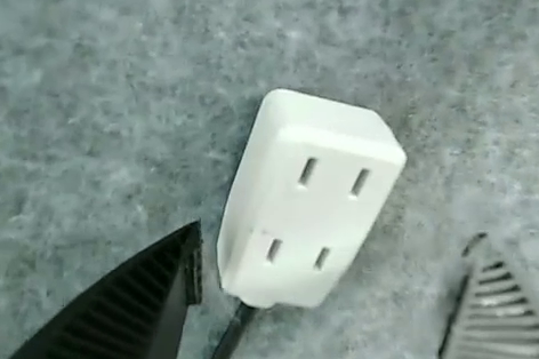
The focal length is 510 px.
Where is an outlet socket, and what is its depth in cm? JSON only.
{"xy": [308, 194], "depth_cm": 10.8}
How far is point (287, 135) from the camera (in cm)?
10.2
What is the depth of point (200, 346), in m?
0.154
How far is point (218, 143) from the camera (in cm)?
12.3
